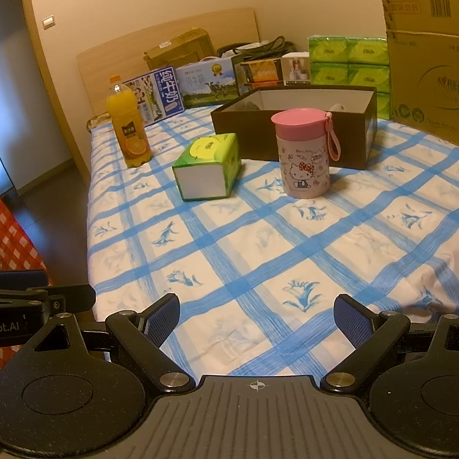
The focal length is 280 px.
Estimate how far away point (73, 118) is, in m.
1.54
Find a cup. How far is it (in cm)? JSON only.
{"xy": [305, 154], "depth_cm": 43.3}
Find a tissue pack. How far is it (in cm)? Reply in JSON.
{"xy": [207, 167], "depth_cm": 48.6}
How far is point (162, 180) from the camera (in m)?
0.64
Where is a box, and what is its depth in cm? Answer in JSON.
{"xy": [245, 130], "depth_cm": 58.9}
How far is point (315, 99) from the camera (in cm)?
70.0
